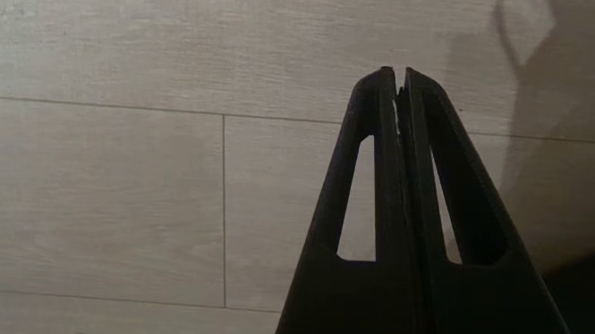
- Could you estimate how far the spot at 550,89 is from the camera?
- The distance from the camera to the spot at 550,89 comes out to 17.2 inches.
- Check if the spot at 313,57 is closer to camera than the spot at 205,259. Yes or no?
- yes
- How much distance lies between the spot at 280,133 and the spot at 550,89, point to point?
- The spot at 280,133 and the spot at 550,89 sit about 8.5 inches from each other.
- Say how far the spot at 313,57 is from the spot at 243,137.
- The spot at 313,57 and the spot at 243,137 are 3.5 inches apart.
